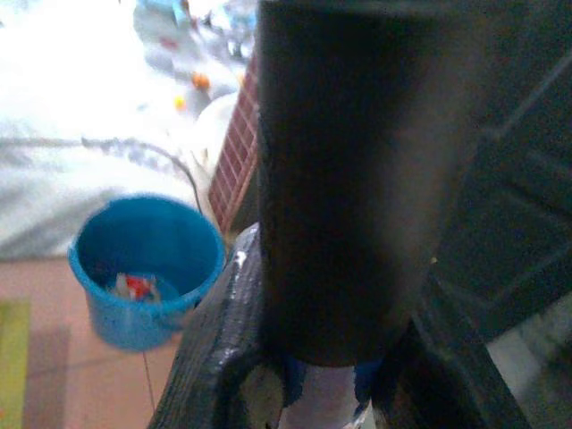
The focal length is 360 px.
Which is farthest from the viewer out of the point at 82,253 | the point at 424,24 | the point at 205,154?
the point at 205,154

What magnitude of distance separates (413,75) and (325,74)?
1.3 cm

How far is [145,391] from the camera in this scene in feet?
2.323

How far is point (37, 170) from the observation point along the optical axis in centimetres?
96.2

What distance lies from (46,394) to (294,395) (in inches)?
30.77

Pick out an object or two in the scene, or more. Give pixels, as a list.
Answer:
- dark broom handle (344, 179)

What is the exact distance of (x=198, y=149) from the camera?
1.201 metres

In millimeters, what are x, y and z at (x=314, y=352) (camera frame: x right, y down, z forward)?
(5, 24, 61)

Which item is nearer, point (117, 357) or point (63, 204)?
point (117, 357)

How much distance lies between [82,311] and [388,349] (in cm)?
85.5

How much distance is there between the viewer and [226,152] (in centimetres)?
92.6

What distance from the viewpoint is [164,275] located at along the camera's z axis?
0.830 meters

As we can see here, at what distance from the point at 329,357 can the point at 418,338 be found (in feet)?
0.049

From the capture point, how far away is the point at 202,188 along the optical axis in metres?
1.124

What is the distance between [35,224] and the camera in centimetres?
84.9

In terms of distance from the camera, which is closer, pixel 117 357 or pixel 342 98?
pixel 342 98

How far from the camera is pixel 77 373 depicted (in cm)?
68.7

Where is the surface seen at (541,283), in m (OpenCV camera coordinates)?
(0.635, 0.182, 0.900)
